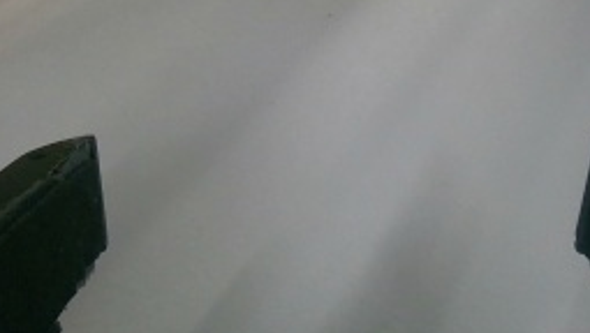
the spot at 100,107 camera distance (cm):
16.6
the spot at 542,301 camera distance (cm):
14.6
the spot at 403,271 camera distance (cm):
14.7
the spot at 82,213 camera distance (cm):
7.9
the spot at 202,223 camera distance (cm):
14.9
